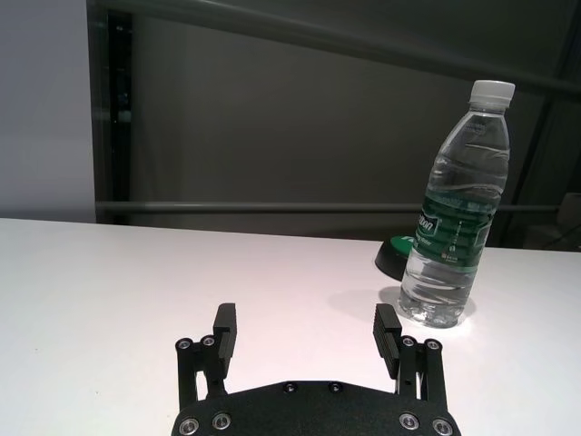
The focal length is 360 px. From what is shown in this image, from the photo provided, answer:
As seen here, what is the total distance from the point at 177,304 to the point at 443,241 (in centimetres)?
23.4

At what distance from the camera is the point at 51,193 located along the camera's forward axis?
43.4 cm

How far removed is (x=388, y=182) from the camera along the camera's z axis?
3.464 ft

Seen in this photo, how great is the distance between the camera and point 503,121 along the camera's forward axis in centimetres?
27.9

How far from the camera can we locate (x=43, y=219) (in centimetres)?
44.1

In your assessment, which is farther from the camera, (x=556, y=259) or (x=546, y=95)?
(x=546, y=95)

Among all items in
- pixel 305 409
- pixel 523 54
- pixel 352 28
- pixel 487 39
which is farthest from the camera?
pixel 523 54

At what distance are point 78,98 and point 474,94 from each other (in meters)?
0.413

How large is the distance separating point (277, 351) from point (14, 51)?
40.7cm

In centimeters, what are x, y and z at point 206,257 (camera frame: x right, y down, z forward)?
(-9.1, 4.5, 39.9)

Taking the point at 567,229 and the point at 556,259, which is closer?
the point at 556,259

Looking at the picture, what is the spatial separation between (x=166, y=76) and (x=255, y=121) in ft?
0.711

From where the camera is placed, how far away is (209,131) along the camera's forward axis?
2.692 feet

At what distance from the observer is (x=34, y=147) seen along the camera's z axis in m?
0.410

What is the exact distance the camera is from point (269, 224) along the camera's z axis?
0.970 m

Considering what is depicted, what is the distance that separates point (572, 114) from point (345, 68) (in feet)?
3.251

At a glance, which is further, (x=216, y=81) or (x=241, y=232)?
(x=241, y=232)

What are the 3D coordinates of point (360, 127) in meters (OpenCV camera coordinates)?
(0.198, -0.242, 0.958)

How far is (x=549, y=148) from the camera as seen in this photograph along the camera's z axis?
1316mm

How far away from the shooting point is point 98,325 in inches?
10.48

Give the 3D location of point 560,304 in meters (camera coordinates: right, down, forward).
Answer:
(0.318, 0.101, 0.410)

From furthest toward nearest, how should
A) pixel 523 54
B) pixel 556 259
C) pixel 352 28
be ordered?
pixel 523 54 > pixel 352 28 > pixel 556 259

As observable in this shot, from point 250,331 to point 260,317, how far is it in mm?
23
